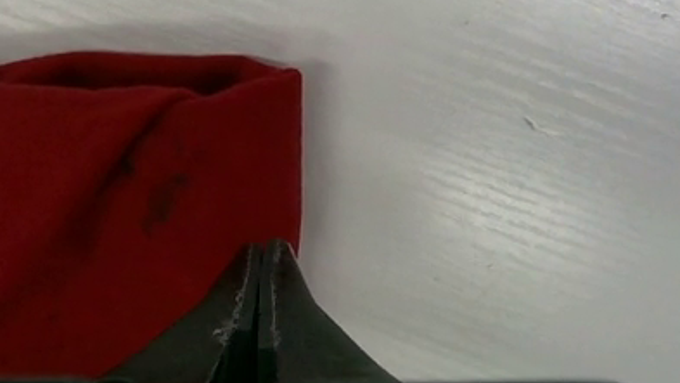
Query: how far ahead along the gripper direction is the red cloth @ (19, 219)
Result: 0.025 m
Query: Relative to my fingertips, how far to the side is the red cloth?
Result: 0.067 m to the left
